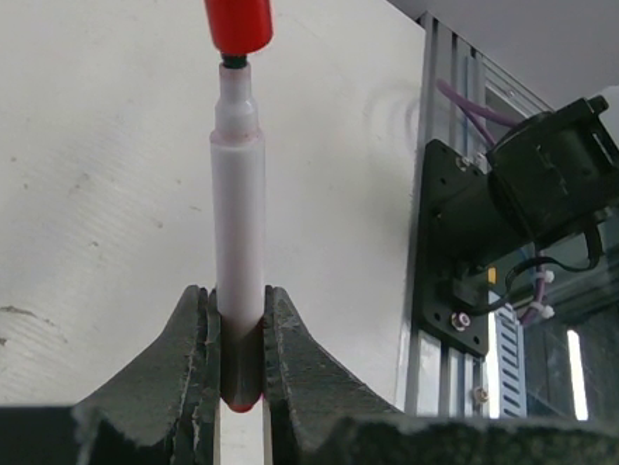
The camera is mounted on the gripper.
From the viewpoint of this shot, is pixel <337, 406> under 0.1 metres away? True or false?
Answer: true
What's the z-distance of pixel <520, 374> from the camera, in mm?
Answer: Roughly 492 millimetres.
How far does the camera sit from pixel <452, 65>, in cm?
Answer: Maybe 67.0 centimetres.
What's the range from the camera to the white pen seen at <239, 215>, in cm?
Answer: The depth is 9.9 centimetres.
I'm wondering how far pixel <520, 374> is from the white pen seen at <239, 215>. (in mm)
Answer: ~445 millimetres
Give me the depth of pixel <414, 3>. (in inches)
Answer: I'd say 27.0 inches.
